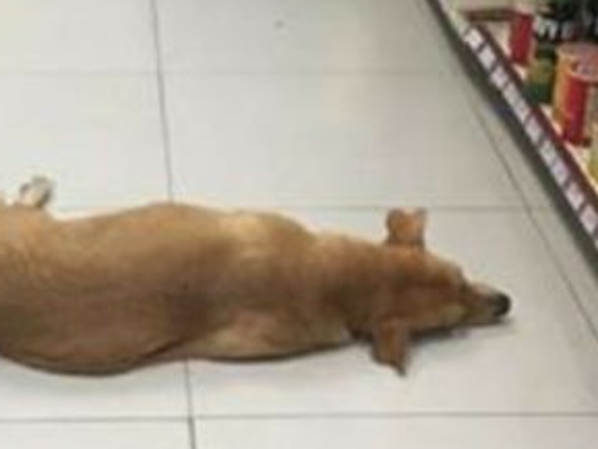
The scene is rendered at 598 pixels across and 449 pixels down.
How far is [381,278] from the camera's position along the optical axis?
2756 mm

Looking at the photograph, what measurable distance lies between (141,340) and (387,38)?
1889mm

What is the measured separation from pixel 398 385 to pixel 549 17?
1.02 metres

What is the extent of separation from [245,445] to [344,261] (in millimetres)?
370

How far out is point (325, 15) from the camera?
4487 mm

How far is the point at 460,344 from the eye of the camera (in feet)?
9.50

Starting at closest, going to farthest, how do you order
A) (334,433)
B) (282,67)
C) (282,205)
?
1. (334,433)
2. (282,205)
3. (282,67)

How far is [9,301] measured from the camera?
265 centimetres

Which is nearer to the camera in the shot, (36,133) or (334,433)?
(334,433)

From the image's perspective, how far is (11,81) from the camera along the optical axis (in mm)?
3906

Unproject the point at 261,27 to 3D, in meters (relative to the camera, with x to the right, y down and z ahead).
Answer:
(-0.10, -0.53, 4.37)

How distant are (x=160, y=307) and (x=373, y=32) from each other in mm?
1900

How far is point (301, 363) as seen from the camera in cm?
278

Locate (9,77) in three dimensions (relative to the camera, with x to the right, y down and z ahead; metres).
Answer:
(-0.71, -0.36, 3.93)

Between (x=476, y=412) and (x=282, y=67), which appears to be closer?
(x=476, y=412)

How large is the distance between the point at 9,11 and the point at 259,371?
196 centimetres

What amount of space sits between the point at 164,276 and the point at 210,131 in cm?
109

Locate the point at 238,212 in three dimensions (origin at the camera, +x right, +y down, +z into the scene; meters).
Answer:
(-0.11, -0.02, 2.94)

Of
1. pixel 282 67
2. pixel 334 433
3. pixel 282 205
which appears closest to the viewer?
pixel 334 433

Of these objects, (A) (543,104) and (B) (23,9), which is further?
(B) (23,9)

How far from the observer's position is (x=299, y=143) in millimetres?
3654

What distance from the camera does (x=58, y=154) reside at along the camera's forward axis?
139 inches

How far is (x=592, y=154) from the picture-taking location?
3122 mm
